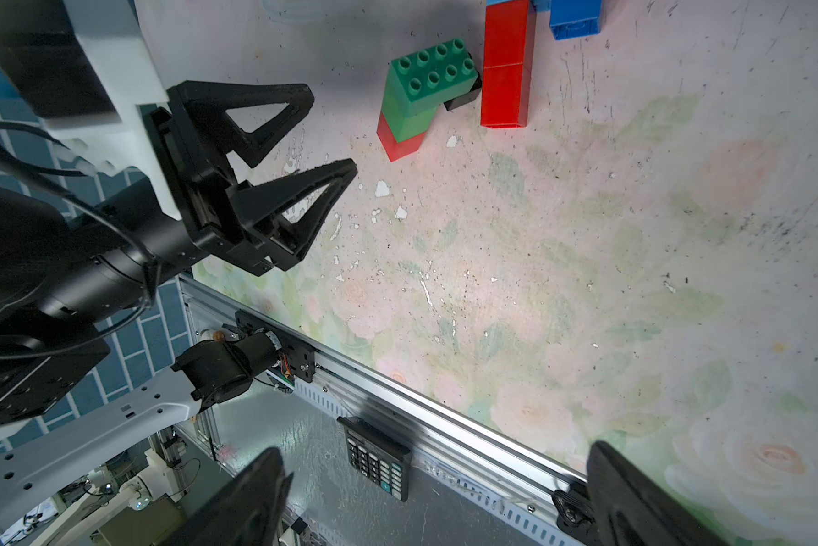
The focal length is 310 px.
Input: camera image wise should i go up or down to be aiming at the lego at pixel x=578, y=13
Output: Up
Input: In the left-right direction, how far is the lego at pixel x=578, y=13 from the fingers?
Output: Right: 0.100 m
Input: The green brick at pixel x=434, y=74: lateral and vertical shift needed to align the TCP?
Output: Right: 0.002 m; up: 0.113 m
